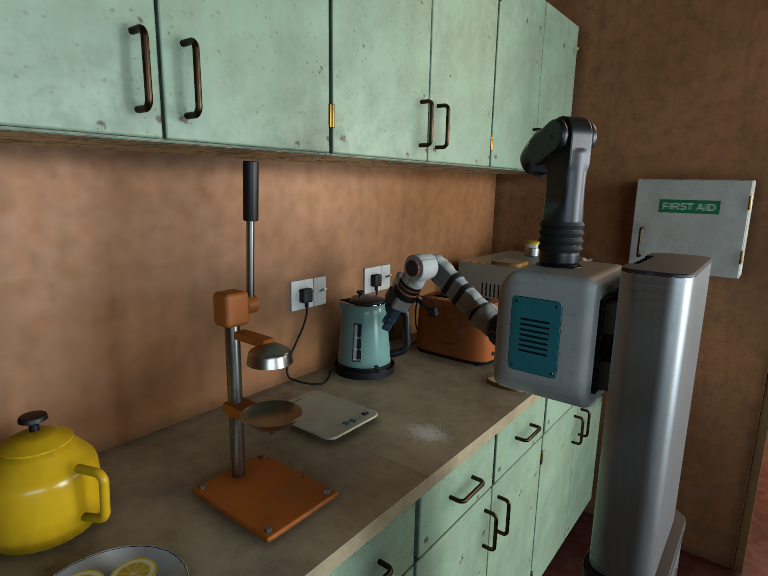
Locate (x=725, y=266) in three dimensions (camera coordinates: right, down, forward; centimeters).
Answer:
(113.3, -7.1, 168.0)

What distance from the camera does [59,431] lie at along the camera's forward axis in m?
0.803

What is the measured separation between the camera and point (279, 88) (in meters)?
0.878

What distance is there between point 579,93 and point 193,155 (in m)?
1.565

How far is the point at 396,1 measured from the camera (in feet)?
3.577

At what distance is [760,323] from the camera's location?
175.1 cm

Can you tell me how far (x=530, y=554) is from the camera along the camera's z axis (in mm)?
1619

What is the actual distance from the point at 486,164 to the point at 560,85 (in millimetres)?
641

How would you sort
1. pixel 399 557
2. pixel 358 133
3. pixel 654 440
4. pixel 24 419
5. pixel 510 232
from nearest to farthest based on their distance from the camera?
pixel 654 440
pixel 24 419
pixel 399 557
pixel 358 133
pixel 510 232

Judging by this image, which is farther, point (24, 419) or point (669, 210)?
point (669, 210)

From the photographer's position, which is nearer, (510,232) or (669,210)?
(669,210)

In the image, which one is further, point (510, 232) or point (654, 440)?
point (510, 232)

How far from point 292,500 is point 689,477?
176.6 cm

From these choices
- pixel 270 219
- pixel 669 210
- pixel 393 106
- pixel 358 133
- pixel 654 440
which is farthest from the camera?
pixel 669 210

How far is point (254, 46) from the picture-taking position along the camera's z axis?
828 mm

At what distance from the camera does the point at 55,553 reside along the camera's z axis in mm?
752

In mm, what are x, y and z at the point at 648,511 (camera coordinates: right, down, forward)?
(345, 292, 661)

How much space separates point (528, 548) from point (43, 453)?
4.589ft

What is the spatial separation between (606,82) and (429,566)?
179.1cm

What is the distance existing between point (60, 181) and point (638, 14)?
194.2 centimetres

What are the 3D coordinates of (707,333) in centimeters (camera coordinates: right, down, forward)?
(118.3, 16.6, 185.3)

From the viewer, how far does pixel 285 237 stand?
4.427 feet

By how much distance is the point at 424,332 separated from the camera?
1.655m
